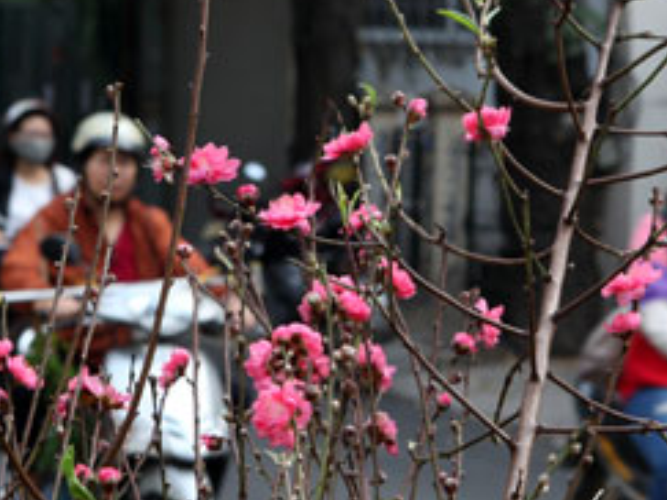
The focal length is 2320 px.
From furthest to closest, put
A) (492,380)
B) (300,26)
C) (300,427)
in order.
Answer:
(300,26)
(492,380)
(300,427)

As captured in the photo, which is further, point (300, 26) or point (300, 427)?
point (300, 26)

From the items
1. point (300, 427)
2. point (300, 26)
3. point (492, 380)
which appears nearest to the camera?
point (300, 427)

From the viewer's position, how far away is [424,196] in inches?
732

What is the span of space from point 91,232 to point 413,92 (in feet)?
43.2

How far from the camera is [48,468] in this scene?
21.9 feet

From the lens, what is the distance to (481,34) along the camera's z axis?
7.49 ft

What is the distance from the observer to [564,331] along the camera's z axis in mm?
14400

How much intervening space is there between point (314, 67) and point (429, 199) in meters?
1.76

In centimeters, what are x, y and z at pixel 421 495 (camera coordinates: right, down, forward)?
(29, 82, 773)

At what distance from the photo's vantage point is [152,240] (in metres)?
7.61

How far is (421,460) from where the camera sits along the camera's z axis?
2.48 meters

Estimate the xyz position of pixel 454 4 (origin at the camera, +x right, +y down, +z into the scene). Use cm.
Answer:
(104, -213, 2027)

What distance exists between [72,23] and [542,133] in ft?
43.3

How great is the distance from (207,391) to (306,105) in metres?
10.0

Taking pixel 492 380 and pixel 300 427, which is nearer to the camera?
pixel 300 427

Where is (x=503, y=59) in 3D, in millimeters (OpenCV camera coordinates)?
(1059, -1187, 14567)

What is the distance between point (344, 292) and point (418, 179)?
53.2ft

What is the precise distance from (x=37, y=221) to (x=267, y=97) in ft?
51.9

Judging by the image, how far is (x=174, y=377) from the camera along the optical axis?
2734mm

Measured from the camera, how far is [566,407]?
1178cm

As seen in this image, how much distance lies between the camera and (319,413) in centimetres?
263
